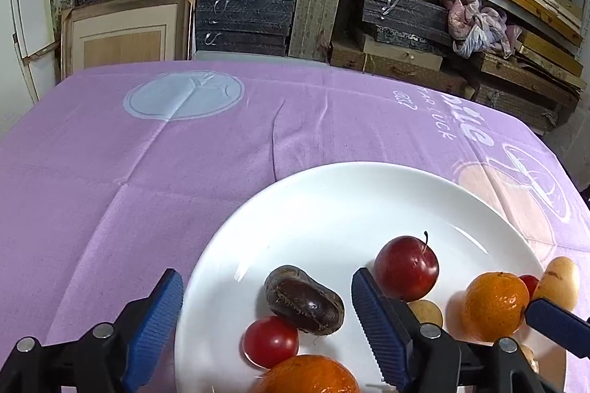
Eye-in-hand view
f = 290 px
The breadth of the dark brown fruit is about 1 in.
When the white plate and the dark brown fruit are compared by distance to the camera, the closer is the dark brown fruit.
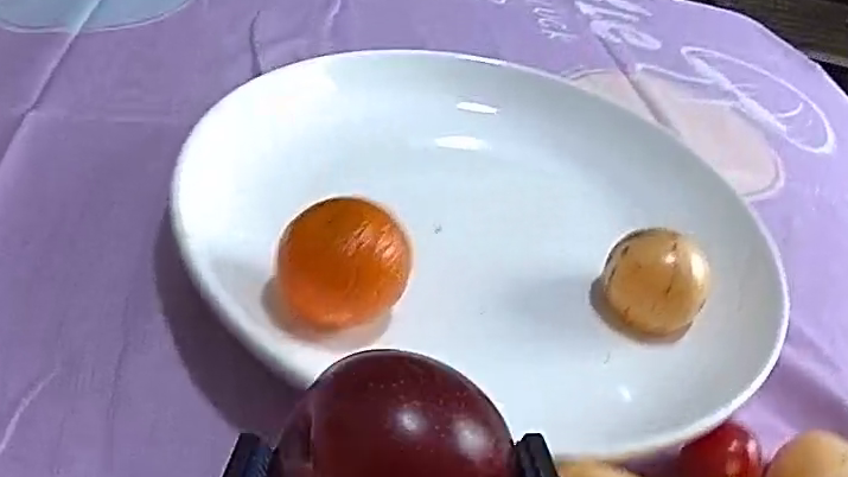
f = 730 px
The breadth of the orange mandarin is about 2 in.
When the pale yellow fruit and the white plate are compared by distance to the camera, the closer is the pale yellow fruit.
